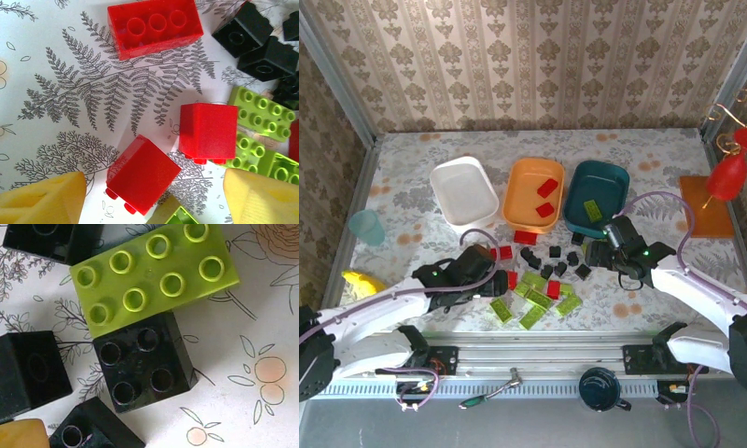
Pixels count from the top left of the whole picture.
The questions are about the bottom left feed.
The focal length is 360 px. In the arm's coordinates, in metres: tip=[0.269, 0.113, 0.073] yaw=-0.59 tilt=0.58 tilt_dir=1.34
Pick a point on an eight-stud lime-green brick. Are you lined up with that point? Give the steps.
Eight-stud lime-green brick: pixel (155, 267)
Going straight down, the gripper lands at: (215, 395)
Error right in the picture ≈ -0.020 m
Error up in the picture ≈ 0.053 m
Picture right, in the arm's axes = (cos(yaw), sin(yaw)) = (cos(-0.59), sin(-0.59)) = (0.831, -0.556)
Picture up, in the arm's axes = (-sin(yaw), cos(yaw)) = (0.556, 0.831)
Move = error right × picture right + error up × picture up = -0.020 × (0.831, -0.556) + 0.053 × (0.556, 0.831) = (0.013, 0.055) m
New position = tip + move = (0.269, 0.113) + (0.013, 0.055) = (0.282, 0.168) m
Length of the move = √(0.013² + 0.055²) = 0.057 m
Lined up (within 0.02 m)? 0.057 ≥ 0.02, so no
